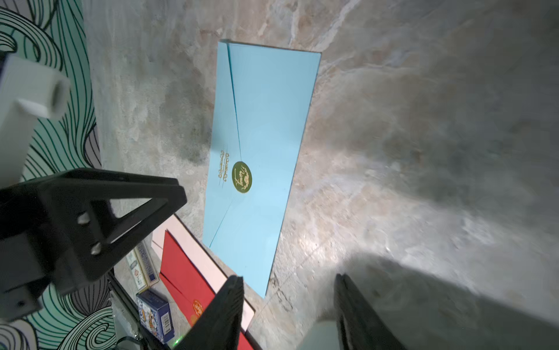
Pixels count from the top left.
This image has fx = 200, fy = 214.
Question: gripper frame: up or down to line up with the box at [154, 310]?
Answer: Down.

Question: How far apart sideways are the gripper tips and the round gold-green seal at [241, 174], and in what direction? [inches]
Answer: Left by 2 inches.

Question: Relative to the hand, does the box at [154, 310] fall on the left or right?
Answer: Left.

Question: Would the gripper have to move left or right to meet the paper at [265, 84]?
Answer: Left.

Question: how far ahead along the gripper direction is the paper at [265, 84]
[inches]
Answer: About 5 inches.

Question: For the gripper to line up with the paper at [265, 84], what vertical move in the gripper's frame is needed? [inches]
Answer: Up by 3 inches.

